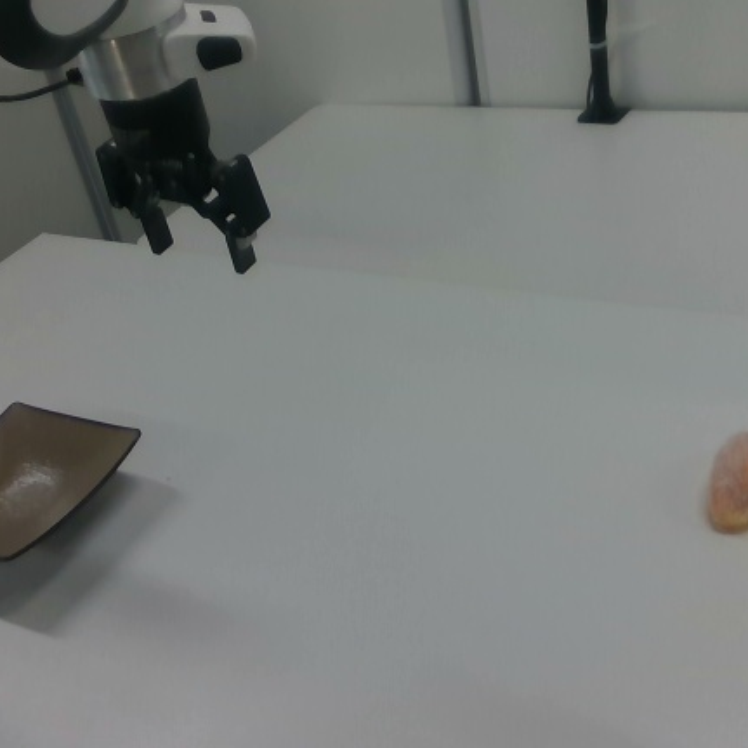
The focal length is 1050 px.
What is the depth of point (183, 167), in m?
0.825
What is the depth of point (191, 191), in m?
0.831
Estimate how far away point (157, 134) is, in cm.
78.9
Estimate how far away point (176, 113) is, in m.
0.786
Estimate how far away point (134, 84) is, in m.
0.756
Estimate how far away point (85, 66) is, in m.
0.759
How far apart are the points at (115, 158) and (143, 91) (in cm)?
12.1
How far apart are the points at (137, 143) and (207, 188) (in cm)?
6.7
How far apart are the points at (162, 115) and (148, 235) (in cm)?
15.0
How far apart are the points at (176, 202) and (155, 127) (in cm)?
8.5
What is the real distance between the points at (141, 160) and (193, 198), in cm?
5.2
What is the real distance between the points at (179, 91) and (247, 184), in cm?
8.7
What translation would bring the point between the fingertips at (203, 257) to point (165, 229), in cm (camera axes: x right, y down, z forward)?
-3.6, -2.5, 1.5
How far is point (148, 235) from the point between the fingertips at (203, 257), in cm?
5.2
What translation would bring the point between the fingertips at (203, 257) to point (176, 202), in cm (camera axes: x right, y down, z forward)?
-1.5, -4.2, -4.6
